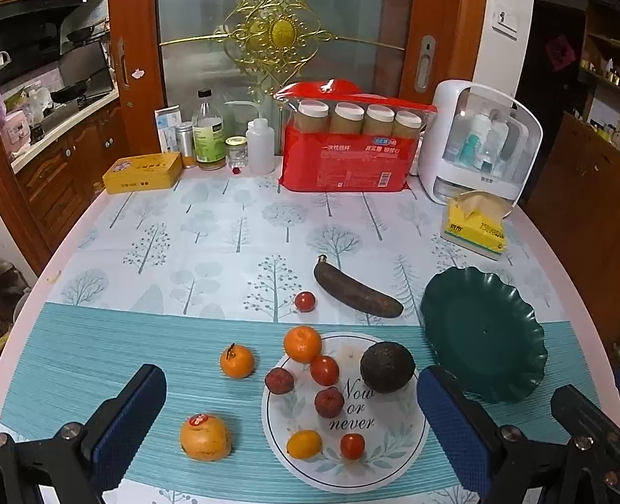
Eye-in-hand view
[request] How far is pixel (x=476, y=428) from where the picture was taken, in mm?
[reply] 66 millimetres
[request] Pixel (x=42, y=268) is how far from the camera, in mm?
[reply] 970 millimetres
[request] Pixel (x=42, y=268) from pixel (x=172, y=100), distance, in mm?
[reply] 1041 millimetres
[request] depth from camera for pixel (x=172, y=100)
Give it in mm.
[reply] 636 millimetres
